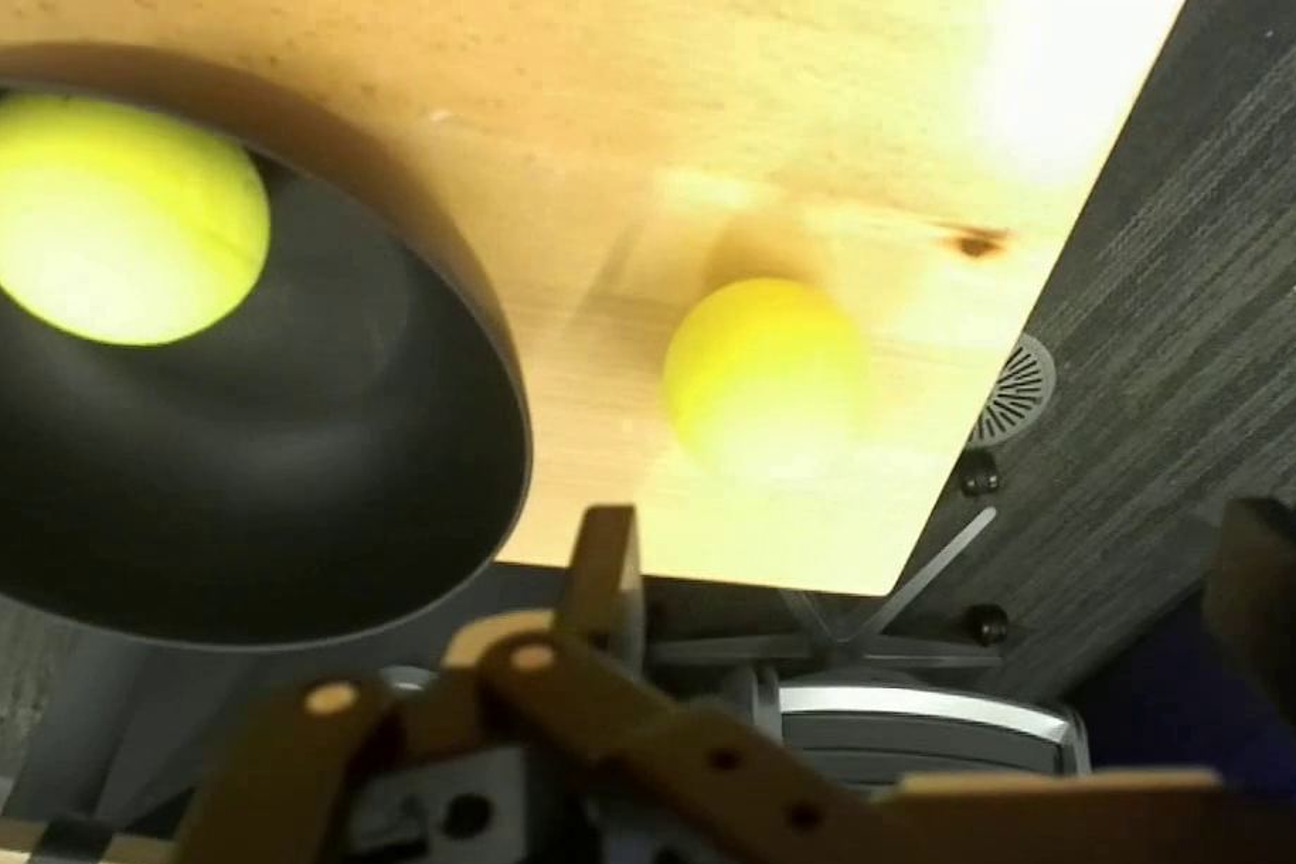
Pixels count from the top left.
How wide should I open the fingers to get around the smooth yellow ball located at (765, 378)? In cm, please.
About 6.1 cm.
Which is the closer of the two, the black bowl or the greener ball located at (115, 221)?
The greener ball.
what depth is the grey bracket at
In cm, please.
About 10.0 cm.
